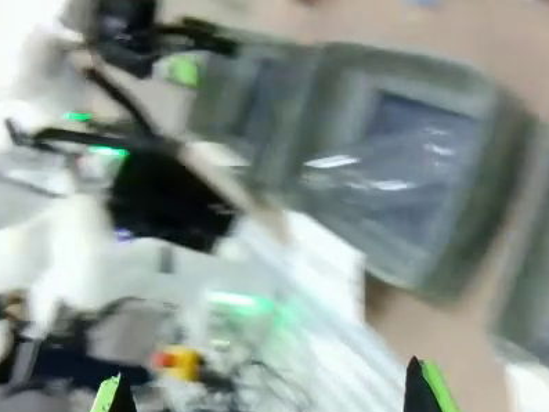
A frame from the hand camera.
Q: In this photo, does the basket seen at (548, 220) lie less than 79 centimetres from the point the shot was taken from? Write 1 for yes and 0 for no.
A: 1
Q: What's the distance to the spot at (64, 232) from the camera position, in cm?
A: 80.9
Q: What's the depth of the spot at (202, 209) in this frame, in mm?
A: 2158
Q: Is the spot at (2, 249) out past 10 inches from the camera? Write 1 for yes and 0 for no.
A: 1
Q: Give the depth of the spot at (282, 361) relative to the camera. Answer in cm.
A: 87.5
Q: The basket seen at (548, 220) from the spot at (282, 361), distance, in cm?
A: 60.3
